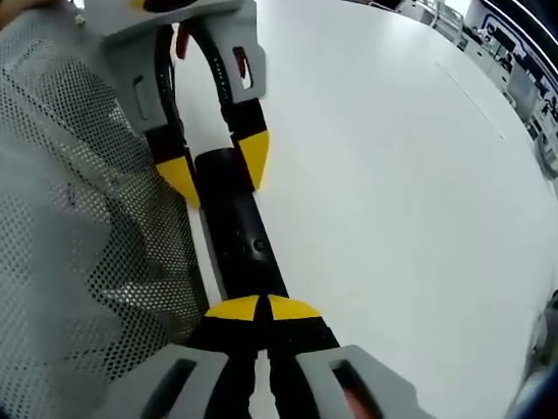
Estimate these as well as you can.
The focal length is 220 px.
Guess how far the remote seen at (239, 229) is from the lens. Answer: Along the camera's viewing axis, the remote seen at (239, 229) is 14.5 centimeters out.
Can you see whether the surface at (224, 317) or the surface at (245, 234) is farther from the camera? Answer: In this photo, of the surface at (224, 317) and the surface at (245, 234), the more distant one is the surface at (245, 234).
what is distance of the surface at (291, 90) to the camera Answer: From the lens, the surface at (291, 90) is about 22.0 centimeters away.
Roughly how far is the surface at (245, 234) from the remote seen at (239, 229) in the actual scene? Answer: The segment joining the surface at (245, 234) and the remote seen at (239, 229) has a length of 0.6 centimeters.
Compute the depth of the surface at (262, 122) in camera coordinates. Answer: Judging by eye, the surface at (262, 122) is 12.9 centimeters from the camera.
What's the depth of the surface at (332, 210) in this frame? Answer: The distance between the lens and the surface at (332, 210) is 16.8 centimeters.
